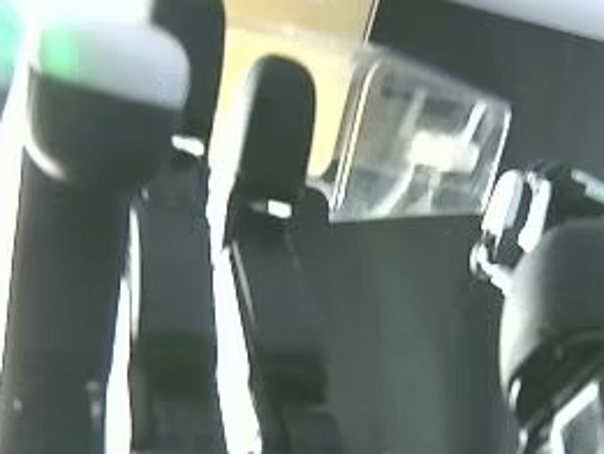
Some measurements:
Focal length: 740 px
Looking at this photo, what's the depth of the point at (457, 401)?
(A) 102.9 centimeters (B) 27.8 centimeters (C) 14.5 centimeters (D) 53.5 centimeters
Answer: (A) 102.9 centimeters
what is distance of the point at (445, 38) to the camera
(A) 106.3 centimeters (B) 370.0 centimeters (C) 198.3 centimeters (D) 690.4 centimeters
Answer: (A) 106.3 centimeters
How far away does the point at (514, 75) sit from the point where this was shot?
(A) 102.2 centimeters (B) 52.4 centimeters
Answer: (A) 102.2 centimeters
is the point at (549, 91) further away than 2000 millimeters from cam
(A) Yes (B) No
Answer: (B) No
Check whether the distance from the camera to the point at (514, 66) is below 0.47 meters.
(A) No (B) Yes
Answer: (A) No
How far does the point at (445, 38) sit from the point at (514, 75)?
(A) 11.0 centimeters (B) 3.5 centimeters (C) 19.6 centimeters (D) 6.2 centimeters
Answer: (A) 11.0 centimeters
